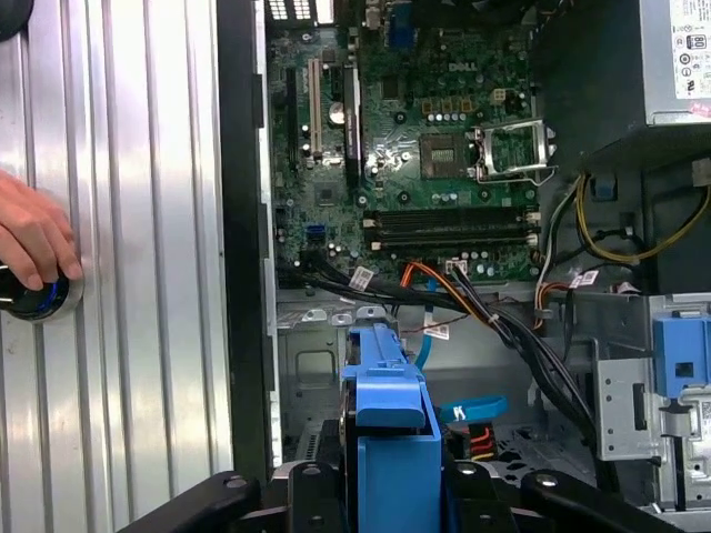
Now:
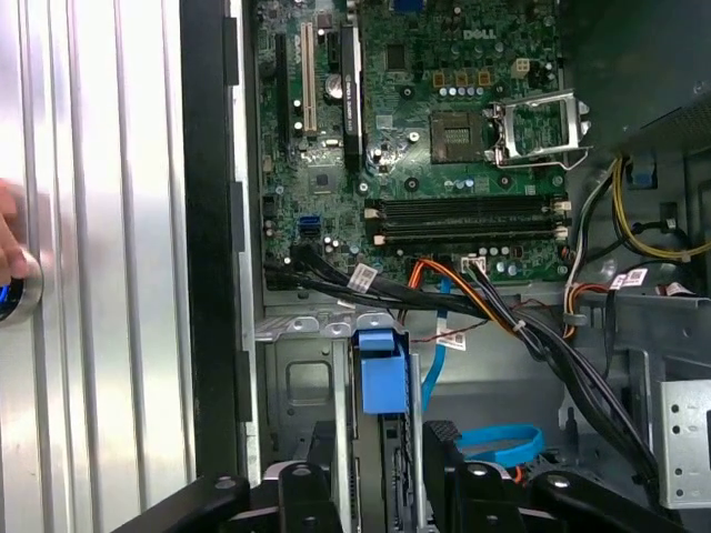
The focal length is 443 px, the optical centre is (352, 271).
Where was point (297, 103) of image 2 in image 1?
[305, 128]
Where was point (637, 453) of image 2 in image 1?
[585, 422]
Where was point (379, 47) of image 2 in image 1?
[375, 78]
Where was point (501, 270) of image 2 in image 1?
[481, 271]
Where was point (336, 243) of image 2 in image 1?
[338, 248]
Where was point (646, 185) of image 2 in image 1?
[607, 198]
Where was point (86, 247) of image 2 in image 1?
[120, 251]
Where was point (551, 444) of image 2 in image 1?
[524, 422]
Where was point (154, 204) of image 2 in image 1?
[181, 214]
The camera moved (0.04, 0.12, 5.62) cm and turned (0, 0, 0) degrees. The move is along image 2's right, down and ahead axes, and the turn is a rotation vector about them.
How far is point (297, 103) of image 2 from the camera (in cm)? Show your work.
Match in image 1: (305, 128)
Lens distortion: small
Without the rotation = (305, 128) rotated by (0, 0, 0) degrees = (305, 128)
Parallax in y = 128 - 103 = 25 px
Pixels from centre = 128 - 271 = -143 px
Depth = (focal length · move down - pixels from centre · move ahead) / parallax = (443 · 0.12 - (-143) · 5.62) / 25 = (53.16 - (-803.66)) / 25 = 856.82 / 25 = 34.3 cm
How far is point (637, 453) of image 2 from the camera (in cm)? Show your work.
Match in image 1: (585, 422)
Lens distortion: small
Without the rotation = (585, 422) rotated by (0, 0, 0) degrees = (585, 422)
Parallax in x = 585 - 637 = -52 px
Pixels from centre = 585 - 352 = 233 px
Depth = (focal length · move right - pixels from centre · move ahead) / parallax = (443 · 0.04 - 233 · 5.62) / (-52) = (17.72 - 1309.46) / (-52) = -1291.74 / (-52) = 24.8 cm
